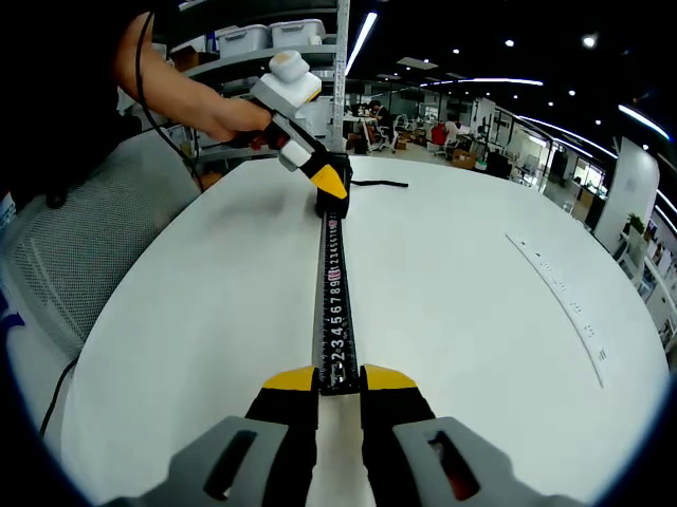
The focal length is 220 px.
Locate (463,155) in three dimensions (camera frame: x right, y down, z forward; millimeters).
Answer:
(2491, -2171, 3765)

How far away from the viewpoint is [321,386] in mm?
108

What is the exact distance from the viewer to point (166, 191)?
1.020 ft

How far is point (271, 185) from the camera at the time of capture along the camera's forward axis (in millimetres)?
409

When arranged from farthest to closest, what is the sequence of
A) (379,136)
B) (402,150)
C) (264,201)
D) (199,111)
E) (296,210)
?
(402,150) > (379,136) > (264,201) > (296,210) > (199,111)

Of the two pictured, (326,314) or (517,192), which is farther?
(517,192)

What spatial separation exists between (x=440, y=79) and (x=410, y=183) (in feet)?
21.934

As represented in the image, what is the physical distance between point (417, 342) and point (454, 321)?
0.044 m

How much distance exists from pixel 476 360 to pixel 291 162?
0.933 feet

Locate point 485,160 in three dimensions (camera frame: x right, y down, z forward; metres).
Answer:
(3.050, -2.171, 3.748)

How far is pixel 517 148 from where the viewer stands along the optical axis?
3655 mm

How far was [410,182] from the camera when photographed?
0.456 m

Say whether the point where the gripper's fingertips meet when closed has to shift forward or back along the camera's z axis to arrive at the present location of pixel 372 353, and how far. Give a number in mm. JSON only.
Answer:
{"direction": "forward", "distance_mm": 25}

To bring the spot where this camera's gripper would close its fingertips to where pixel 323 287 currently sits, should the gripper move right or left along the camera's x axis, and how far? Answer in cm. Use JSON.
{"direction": "left", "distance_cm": 2.0}

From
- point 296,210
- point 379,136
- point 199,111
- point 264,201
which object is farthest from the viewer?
point 379,136

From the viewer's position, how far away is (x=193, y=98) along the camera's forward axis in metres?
0.170

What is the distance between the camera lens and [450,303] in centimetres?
18.9

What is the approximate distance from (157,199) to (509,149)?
6184 millimetres

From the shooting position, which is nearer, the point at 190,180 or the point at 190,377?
the point at 190,377

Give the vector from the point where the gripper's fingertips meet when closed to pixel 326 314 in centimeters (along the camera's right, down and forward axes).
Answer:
(-1.6, -2.4, 2.9)

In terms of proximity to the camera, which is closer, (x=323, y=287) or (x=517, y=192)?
(x=323, y=287)

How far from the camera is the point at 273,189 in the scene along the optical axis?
39.1 cm

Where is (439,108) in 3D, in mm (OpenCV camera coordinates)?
(2659, -4218, 4696)

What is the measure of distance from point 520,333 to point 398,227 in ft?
0.662

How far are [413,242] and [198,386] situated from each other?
26.5 cm

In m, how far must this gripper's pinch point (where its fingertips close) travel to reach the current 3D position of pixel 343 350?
0.009

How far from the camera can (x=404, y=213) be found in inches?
12.86
